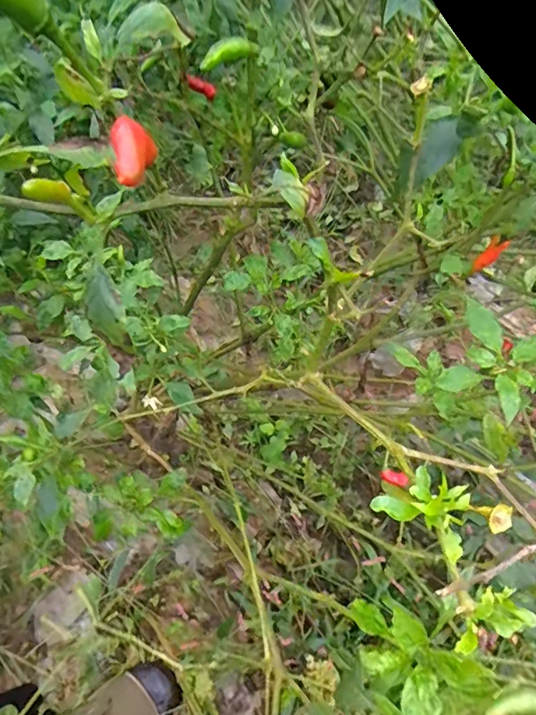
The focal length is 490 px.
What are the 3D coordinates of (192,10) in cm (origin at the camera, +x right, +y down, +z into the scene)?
(-3.9, -17.8, 25.4)

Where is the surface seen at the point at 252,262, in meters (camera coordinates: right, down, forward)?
(-0.014, -0.082, 0.423)

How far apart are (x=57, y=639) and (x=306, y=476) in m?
0.479

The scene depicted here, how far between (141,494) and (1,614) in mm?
462

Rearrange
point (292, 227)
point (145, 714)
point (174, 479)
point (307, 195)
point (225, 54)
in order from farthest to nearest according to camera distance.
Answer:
point (145, 714) → point (174, 479) → point (292, 227) → point (225, 54) → point (307, 195)

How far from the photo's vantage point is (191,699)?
2.001 feet

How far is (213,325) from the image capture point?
1.193 meters

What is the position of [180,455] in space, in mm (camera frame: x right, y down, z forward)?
(-153, 171, 863)

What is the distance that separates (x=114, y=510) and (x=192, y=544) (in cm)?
31.8

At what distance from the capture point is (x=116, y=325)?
13.8 centimetres

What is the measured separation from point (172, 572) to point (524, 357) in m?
0.584

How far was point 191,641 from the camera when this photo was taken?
0.649 m

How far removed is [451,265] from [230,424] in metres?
0.670

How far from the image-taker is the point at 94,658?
2.216ft

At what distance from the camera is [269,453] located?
933mm

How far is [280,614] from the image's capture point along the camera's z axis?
2.398ft

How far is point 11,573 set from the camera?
735 mm

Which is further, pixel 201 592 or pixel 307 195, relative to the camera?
pixel 201 592

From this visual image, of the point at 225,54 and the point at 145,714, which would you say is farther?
the point at 145,714

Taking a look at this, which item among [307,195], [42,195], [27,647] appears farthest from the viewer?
[27,647]

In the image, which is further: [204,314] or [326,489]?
[204,314]

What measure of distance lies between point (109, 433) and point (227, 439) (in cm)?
22.7

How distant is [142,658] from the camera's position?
674mm
